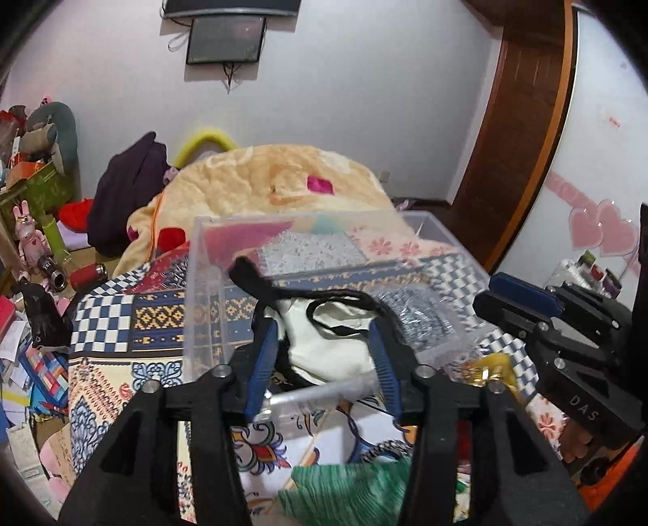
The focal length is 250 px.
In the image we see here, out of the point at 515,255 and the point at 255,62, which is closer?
the point at 255,62

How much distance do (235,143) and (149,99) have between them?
24.32 inches

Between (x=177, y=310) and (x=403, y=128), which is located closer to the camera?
(x=177, y=310)

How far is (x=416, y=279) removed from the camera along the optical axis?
29.6 centimetres

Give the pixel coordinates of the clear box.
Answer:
(445, 239)

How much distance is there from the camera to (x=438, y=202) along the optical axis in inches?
87.85

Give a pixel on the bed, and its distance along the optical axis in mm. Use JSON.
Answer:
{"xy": [121, 323], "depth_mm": 180}

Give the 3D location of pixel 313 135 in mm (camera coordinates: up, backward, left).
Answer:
(792, -1425, 68)

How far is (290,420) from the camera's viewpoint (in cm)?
15.8

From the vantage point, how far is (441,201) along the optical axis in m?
2.239

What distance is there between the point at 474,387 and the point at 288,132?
1.557 metres

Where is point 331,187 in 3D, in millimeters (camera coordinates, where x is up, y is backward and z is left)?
(226, -738, -22)

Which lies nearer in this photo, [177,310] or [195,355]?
[195,355]

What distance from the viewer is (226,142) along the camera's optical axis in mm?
1239

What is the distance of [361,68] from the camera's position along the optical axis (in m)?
1.191

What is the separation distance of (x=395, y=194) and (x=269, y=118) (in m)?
1.207

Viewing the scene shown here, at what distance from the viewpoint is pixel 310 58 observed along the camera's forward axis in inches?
42.17

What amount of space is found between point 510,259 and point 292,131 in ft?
4.939

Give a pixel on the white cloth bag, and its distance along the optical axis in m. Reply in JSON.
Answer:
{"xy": [324, 344], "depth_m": 0.188}

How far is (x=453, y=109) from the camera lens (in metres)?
1.568
